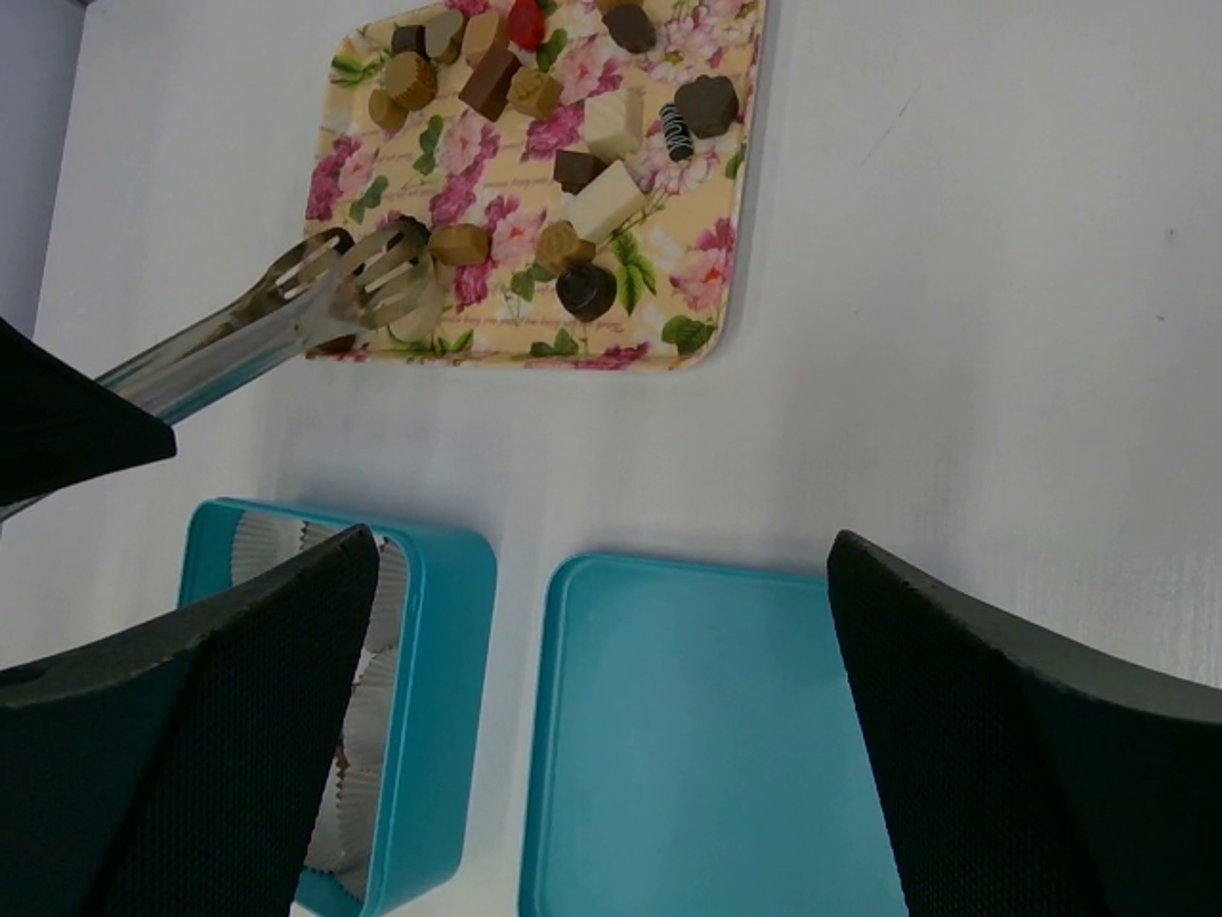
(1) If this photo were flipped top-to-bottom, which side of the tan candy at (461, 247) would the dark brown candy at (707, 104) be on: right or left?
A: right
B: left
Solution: A
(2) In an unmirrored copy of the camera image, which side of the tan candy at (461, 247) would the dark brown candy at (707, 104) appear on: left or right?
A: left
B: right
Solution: B
